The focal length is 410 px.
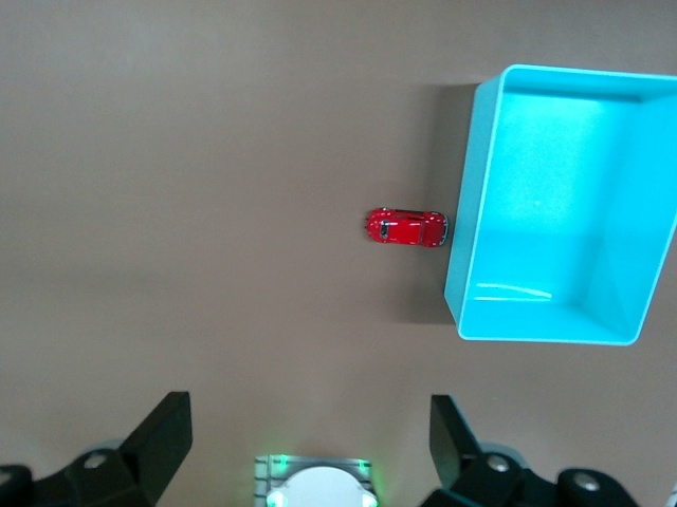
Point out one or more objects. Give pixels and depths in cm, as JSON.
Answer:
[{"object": "box wall", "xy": [465, 243], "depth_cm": 48.2}, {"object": "toy", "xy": [406, 227], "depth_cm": 52.4}]

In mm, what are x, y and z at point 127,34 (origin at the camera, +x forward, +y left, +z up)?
(453, 239, 247)

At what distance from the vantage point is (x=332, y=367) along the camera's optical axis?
607 millimetres

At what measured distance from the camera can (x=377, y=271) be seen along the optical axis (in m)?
0.56

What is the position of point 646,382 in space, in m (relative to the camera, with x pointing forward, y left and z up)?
(0.624, -0.470, -0.197)

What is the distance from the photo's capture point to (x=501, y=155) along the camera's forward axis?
0.51 meters

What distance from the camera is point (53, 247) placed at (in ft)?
1.75

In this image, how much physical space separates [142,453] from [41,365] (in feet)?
2.04

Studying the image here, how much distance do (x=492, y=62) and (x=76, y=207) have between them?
541 millimetres

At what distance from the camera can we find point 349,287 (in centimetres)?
56.4

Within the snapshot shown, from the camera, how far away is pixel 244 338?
58.7 centimetres

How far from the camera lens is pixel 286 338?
23.14 inches

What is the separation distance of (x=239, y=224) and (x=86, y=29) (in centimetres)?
27.3

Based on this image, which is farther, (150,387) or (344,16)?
(150,387)

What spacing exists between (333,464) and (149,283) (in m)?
0.41

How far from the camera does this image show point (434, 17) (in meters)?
0.46

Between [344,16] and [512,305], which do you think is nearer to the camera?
[344,16]
